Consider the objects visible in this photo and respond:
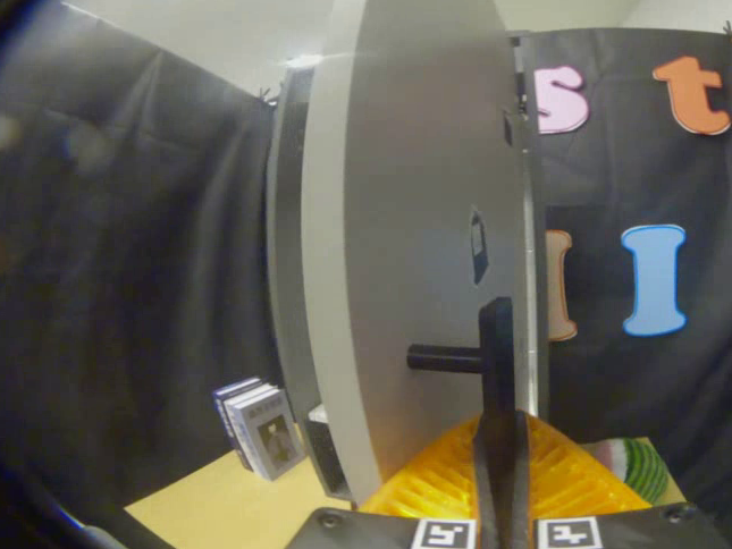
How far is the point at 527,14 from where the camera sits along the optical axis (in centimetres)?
145.7

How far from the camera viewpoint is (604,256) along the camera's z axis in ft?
2.27

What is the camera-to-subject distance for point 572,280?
73.9 cm

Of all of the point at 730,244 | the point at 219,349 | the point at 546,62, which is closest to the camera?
the point at 730,244

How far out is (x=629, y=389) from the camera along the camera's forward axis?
0.69 m

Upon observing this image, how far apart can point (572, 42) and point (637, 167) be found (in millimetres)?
440

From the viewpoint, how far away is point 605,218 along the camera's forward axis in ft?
2.23

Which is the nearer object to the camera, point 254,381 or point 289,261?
point 289,261

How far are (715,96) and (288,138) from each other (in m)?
0.92

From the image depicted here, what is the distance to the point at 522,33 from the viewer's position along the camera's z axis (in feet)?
1.17

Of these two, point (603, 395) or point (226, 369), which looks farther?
point (226, 369)

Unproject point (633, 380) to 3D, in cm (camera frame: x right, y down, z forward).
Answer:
(60.9, 30.4, 67.9)

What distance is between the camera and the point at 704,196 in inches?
21.28

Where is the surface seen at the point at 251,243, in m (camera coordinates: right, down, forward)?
(-0.404, -0.116, 1.243)

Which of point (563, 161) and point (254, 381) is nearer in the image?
point (563, 161)

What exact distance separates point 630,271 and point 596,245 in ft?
0.34

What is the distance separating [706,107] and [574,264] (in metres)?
0.56

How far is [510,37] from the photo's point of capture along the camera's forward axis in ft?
1.15

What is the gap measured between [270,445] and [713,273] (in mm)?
1129

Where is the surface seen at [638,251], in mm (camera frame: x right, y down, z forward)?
(579, -60, 644)

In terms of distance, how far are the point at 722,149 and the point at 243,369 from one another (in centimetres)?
150.0

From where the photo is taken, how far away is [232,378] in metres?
1.09

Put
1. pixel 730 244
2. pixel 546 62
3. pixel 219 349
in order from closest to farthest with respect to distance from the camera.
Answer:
pixel 730 244, pixel 546 62, pixel 219 349
